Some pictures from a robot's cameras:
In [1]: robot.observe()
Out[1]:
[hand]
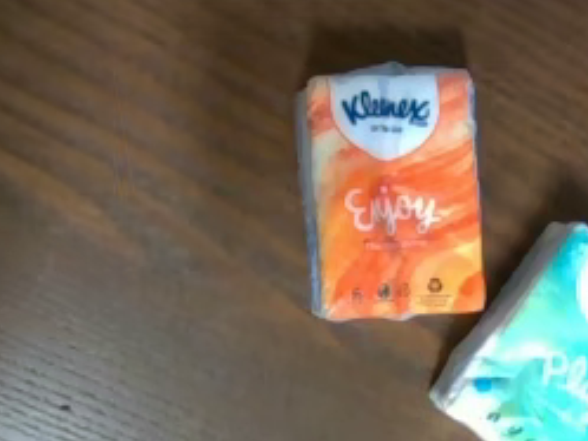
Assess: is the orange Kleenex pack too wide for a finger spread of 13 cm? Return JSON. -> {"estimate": false}
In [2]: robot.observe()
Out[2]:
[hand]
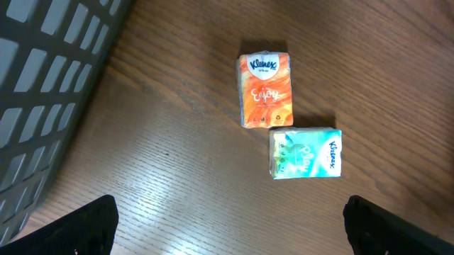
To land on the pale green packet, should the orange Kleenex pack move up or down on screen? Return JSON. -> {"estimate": "down"}
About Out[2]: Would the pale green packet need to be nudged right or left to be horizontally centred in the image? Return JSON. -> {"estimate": "left"}
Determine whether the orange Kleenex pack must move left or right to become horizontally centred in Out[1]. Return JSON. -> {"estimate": "left"}
